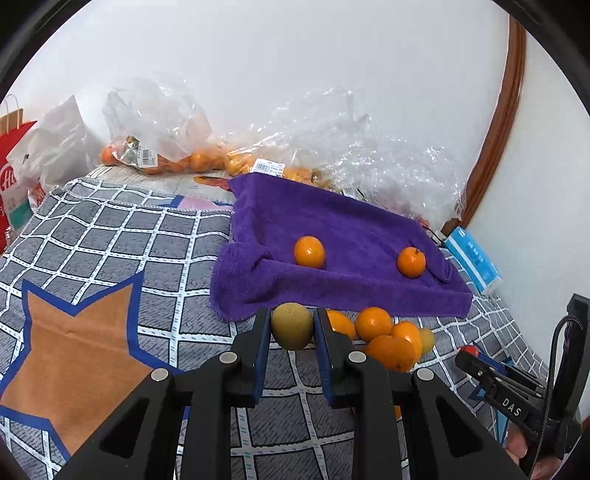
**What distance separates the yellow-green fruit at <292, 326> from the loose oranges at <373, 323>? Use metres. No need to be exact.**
The distance is about 0.10 metres.

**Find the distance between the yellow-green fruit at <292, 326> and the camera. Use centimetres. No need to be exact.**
It's about 11 centimetres away.

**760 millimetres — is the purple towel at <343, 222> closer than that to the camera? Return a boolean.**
True

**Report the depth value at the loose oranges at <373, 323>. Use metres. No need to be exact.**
Roughly 0.18 metres.

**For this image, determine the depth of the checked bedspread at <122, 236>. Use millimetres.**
Close to 181 millimetres.

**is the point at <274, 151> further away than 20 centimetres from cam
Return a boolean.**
True

